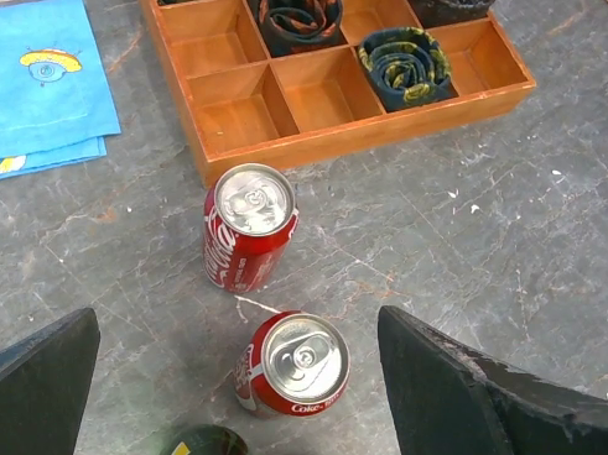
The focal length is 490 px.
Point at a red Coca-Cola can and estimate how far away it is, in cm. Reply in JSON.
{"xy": [250, 204], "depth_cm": 31.8}
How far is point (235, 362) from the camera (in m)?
0.39
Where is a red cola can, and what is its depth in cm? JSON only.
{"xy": [291, 371], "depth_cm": 28.2}
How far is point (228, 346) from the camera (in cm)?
39.8
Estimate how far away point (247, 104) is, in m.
0.48
